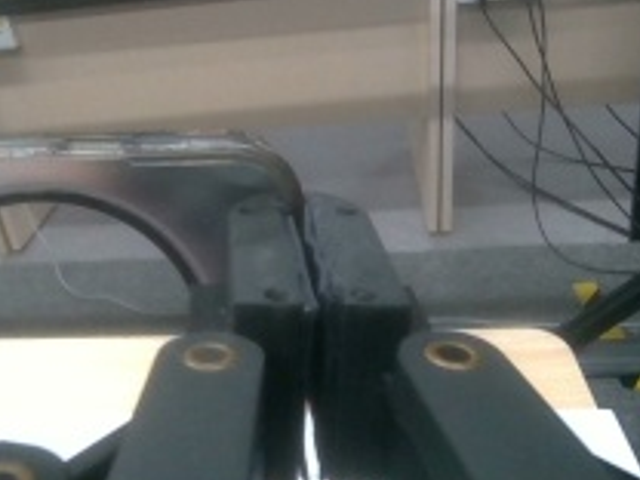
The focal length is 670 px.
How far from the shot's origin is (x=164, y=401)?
63 mm

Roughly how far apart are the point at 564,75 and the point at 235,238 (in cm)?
154.7

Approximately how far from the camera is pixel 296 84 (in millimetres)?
1603

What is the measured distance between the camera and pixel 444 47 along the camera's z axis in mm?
1529

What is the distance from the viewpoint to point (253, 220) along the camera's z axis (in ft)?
0.348

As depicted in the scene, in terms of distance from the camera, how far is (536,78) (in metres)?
1.503

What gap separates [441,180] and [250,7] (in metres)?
0.628

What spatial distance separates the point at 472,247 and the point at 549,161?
1.627ft

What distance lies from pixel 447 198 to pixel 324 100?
40.1 centimetres

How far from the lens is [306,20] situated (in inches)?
59.51

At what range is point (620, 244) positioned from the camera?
5.483 ft

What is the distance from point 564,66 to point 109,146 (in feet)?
4.994

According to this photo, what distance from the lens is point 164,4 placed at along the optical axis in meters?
1.479

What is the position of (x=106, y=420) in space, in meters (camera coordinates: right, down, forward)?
(-0.137, 0.115, 0.419)

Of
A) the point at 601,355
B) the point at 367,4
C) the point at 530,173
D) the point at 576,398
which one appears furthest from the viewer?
the point at 530,173

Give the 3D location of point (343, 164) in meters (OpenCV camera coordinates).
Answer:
(0.067, -0.245, 2.177)

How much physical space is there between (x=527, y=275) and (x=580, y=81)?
44.2 centimetres

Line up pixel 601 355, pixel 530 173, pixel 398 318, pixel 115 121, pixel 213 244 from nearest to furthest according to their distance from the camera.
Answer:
pixel 398 318, pixel 213 244, pixel 601 355, pixel 115 121, pixel 530 173

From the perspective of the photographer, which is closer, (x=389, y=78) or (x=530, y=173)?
(x=389, y=78)

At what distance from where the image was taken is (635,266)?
160.1 centimetres

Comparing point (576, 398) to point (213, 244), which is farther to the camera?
point (576, 398)

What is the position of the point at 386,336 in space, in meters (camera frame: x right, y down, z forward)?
(0.007, 0.011, 0.080)

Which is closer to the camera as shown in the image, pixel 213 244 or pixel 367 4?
pixel 213 244
